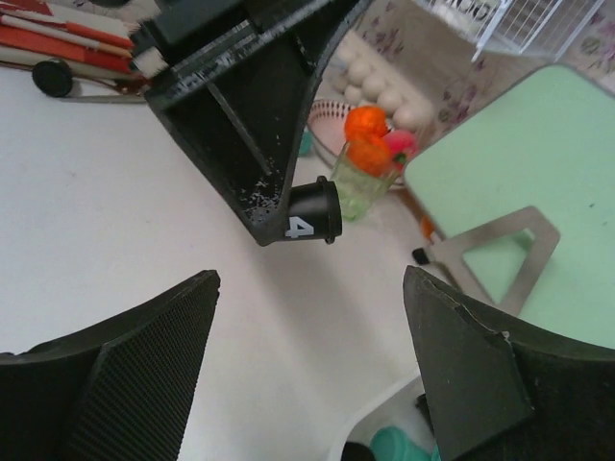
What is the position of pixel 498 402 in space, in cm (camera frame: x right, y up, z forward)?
(3.6, -3.3, 7.2)

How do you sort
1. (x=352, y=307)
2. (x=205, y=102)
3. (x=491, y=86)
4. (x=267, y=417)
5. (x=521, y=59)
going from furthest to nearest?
(x=491, y=86) → (x=521, y=59) → (x=352, y=307) → (x=267, y=417) → (x=205, y=102)

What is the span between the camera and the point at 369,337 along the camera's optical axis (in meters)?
0.358

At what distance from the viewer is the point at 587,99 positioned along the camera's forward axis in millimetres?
420

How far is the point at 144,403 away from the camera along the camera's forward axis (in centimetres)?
8.7

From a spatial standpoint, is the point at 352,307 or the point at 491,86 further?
the point at 491,86

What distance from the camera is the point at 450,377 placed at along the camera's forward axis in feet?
0.321

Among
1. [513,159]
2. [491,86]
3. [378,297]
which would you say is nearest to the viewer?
[378,297]

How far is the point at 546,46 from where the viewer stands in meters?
0.466

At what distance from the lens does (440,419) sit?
0.106m

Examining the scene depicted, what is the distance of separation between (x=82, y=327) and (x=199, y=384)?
90 millimetres

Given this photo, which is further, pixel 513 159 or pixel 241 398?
pixel 513 159

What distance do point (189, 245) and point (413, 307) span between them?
25.8 cm

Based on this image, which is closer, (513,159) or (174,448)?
(174,448)

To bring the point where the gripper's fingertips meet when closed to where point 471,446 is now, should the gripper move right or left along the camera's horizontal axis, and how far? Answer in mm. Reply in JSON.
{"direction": "right", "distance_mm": 42}

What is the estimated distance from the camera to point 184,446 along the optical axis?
0.235 m

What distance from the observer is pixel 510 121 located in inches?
17.92

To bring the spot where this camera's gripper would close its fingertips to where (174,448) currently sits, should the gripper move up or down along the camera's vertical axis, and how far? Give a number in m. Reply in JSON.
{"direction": "down", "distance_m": 0.043}

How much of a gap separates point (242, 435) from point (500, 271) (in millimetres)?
302

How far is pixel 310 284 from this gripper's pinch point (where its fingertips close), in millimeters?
227

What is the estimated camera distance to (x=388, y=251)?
464 millimetres

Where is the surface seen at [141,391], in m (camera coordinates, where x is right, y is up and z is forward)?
(-0.039, -0.037, 0.086)

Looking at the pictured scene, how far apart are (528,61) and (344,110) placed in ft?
0.899

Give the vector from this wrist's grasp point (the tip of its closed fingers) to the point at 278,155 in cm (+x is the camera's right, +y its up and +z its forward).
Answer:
(-0.8, 5.0, 0.7)

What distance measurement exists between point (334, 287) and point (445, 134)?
0.264 metres

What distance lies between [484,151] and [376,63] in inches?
12.31

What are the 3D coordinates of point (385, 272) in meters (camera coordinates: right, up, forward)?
(0.087, -0.046, 0.435)
